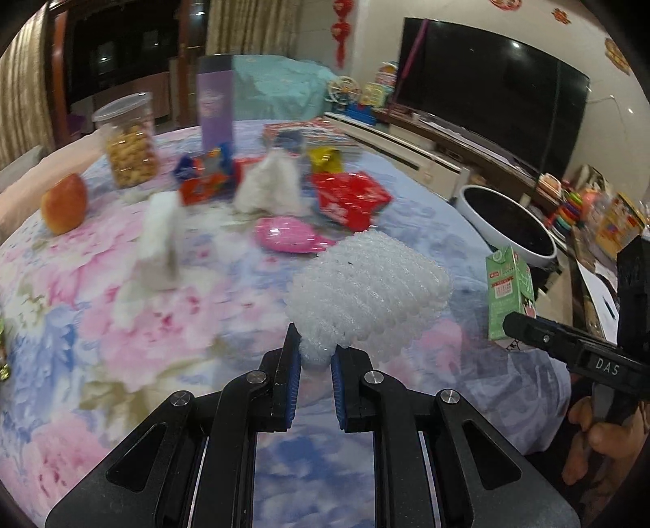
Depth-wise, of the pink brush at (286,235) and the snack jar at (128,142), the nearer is the pink brush.
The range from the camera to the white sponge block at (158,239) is 16 cm.
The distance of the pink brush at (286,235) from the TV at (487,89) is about 146 cm.
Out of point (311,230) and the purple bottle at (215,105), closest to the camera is point (311,230).
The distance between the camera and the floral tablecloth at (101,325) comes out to 15 cm.
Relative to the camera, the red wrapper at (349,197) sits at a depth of 23 cm.
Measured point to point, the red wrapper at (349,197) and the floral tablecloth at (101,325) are 26 cm apart.
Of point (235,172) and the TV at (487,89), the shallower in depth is point (235,172).
